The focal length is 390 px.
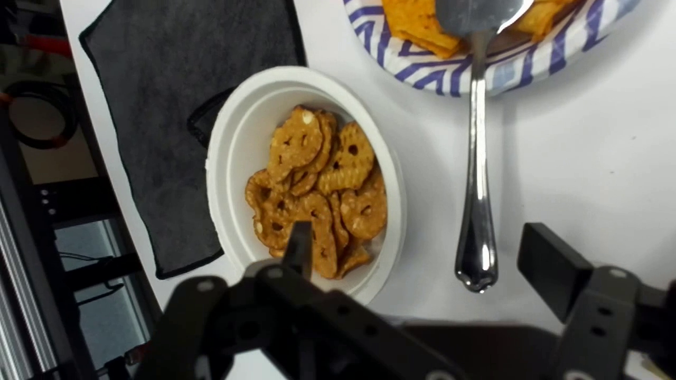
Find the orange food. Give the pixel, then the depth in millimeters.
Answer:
(416,34), 201 millimeters

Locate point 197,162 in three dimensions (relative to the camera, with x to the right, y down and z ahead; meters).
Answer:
(-0.140, -0.028, 0.378)

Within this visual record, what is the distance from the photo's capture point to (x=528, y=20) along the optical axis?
172mm

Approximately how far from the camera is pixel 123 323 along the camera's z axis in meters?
2.136

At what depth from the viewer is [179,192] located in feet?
1.326

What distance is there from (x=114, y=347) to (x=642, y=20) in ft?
8.092

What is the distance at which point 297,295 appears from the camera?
0.337 ft

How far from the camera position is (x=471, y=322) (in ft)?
0.780

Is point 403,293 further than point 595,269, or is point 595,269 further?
point 403,293

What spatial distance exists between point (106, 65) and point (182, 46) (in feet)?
0.498

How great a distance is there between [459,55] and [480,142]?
0.189 feet

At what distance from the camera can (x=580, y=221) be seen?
19.6 cm

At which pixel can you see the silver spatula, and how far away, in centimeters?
[477,210], 17.0 centimeters

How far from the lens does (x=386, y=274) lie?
209 millimetres

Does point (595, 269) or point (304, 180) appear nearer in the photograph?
point (595, 269)

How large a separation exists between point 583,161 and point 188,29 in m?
0.334

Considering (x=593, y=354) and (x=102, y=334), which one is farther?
(x=102, y=334)

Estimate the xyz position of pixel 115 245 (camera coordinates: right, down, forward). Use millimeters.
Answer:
(-1315, 316, 2262)

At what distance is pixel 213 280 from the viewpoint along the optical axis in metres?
0.109
